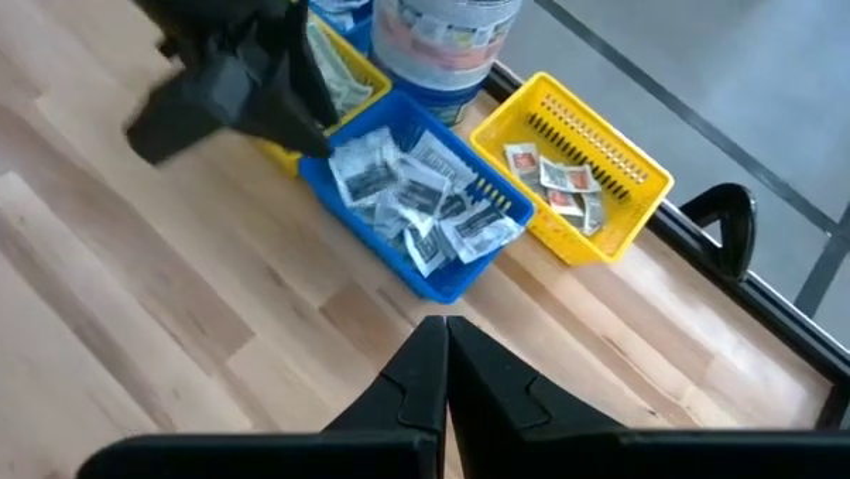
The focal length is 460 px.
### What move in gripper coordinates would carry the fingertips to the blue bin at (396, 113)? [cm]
2.1 cm to the left, 3.2 cm up, 30.9 cm forward

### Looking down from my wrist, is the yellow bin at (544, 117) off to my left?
No

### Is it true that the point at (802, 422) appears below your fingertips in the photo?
Yes

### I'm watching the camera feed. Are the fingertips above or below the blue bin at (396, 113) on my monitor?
Below

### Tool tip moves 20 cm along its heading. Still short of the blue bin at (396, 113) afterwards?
Yes

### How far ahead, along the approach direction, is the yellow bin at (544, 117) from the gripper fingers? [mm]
Around 355 mm

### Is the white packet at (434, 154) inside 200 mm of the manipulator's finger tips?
No

